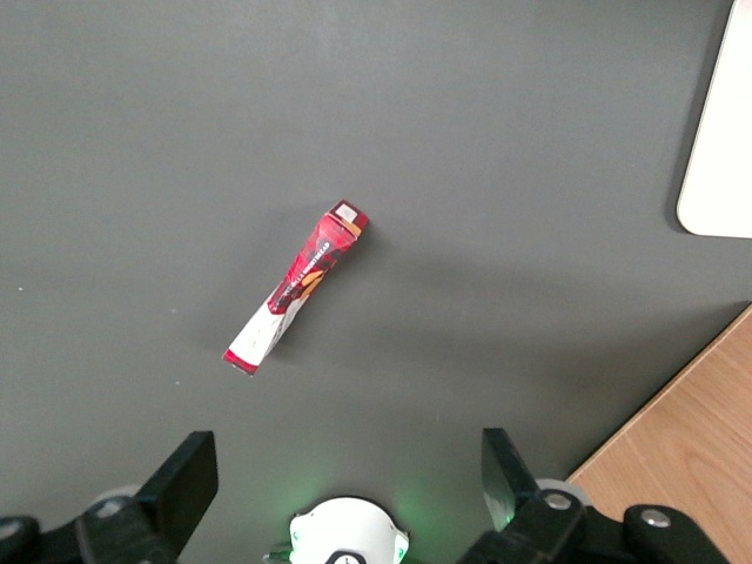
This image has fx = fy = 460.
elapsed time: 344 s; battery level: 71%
Is the spot at (296, 288) found on the right side of the jaws from the camera's view?
=> no
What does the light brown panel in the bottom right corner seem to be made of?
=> Wood or wood-look board
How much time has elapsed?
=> The elapsed time is 344 seconds.
What's the approach distance from the fingertips to the spot at (296, 288)?
=> around 318 millimeters
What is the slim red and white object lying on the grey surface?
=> A packaged snack bar
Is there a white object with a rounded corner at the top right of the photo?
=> Yes, there is.
